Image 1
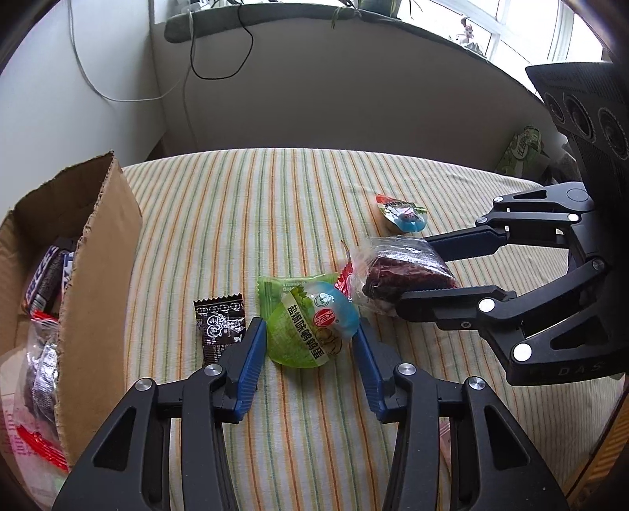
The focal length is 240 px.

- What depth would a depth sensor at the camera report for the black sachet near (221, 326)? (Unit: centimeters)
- About 11.5 cm.
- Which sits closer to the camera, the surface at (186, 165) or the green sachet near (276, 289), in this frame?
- The green sachet near (276, 289).
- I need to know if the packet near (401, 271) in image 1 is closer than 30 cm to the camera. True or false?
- True.
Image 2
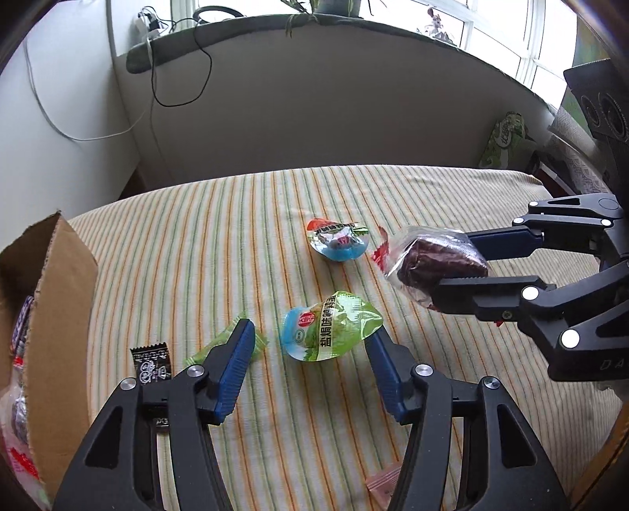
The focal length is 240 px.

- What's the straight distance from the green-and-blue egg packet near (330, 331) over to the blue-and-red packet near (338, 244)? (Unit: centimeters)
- About 5.8 cm.
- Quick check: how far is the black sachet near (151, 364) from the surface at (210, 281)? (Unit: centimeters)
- About 6.6 cm.
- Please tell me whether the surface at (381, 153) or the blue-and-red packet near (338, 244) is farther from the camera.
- The surface at (381, 153).
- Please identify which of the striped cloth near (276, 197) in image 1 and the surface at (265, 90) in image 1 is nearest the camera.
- The striped cloth near (276, 197) in image 1.
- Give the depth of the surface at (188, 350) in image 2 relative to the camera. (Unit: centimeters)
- About 12.0 cm.
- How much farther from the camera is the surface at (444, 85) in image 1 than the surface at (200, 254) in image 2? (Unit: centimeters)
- 28.4 cm.
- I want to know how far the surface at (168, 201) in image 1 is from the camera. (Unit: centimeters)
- About 17.3 cm.
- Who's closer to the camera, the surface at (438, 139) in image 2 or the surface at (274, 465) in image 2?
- The surface at (274, 465) in image 2.
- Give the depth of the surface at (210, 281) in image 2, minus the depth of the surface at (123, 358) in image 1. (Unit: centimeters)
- 4.8 cm.
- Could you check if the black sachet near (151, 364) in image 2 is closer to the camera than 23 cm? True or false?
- True.
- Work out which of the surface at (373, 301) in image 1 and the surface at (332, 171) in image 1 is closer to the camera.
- The surface at (373, 301) in image 1.
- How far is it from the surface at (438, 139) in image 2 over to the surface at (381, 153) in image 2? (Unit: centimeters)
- About 20.1 cm.
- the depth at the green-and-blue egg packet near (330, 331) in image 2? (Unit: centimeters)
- About 10.7 cm.
